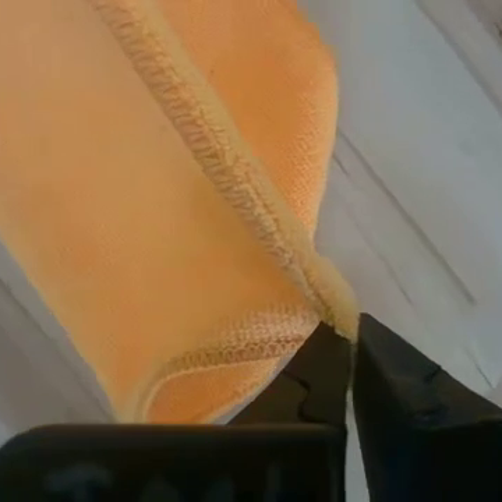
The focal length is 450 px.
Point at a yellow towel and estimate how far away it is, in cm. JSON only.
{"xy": [124, 117], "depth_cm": 18.0}
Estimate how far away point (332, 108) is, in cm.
18.8
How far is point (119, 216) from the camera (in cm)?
18.2
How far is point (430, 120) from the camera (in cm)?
19.4
